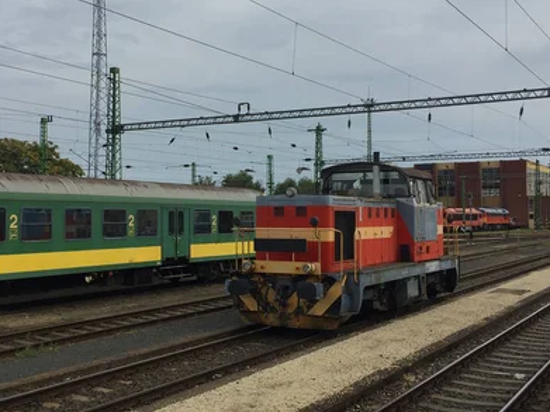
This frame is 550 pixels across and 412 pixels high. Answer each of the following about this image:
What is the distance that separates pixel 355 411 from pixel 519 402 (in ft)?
6.95

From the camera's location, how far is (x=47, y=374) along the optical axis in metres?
9.16

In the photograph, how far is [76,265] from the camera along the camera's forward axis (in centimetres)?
1668

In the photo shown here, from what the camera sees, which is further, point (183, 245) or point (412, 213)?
point (183, 245)

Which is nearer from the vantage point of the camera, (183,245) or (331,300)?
(331,300)

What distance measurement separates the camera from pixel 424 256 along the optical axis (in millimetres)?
15982

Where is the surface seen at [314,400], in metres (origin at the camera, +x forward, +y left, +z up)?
(8.08, -0.47, -2.34)

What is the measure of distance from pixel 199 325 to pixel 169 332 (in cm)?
98

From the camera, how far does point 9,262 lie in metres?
15.0

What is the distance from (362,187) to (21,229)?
8051mm

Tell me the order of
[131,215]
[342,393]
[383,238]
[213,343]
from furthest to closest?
[131,215]
[383,238]
[213,343]
[342,393]

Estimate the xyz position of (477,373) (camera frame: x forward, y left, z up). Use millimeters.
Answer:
(10143, -2995, -2485)

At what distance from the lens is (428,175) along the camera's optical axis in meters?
16.6

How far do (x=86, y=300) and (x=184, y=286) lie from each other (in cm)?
418

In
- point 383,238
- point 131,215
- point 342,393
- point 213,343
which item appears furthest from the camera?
point 131,215

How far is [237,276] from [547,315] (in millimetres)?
7781

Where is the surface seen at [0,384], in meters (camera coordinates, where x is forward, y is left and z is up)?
(8.76, 3.73, -2.43)

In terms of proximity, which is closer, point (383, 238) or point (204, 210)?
point (383, 238)

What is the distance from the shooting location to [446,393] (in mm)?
9041

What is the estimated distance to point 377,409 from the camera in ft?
25.2

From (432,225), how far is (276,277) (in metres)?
5.51

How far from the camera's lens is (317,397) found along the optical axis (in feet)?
26.9

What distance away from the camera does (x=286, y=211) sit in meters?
13.0
